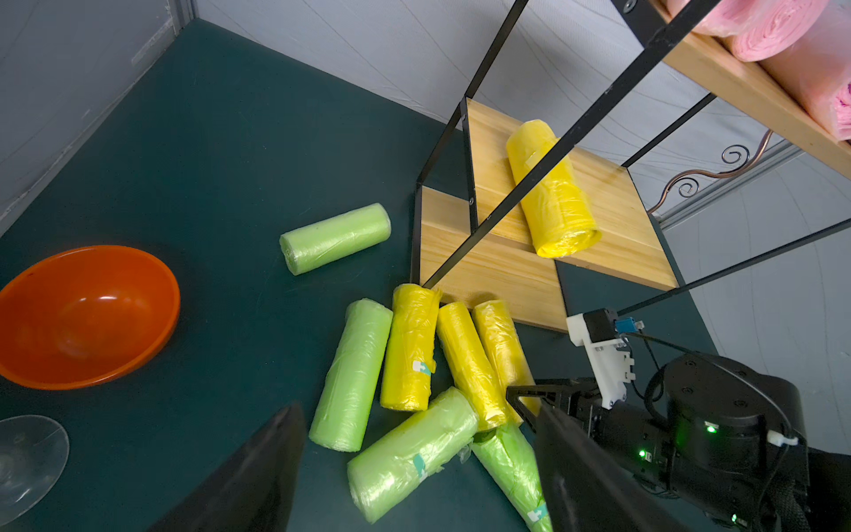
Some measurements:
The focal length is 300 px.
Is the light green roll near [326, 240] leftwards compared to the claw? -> yes
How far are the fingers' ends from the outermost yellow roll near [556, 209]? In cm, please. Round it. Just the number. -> 23
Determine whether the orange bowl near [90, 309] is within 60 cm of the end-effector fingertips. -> yes
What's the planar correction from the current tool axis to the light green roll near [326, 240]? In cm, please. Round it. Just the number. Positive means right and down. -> (-12, 6)
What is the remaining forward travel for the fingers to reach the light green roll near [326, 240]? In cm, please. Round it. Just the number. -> 27
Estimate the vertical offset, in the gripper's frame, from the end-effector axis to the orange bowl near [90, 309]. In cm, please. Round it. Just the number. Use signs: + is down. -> 7
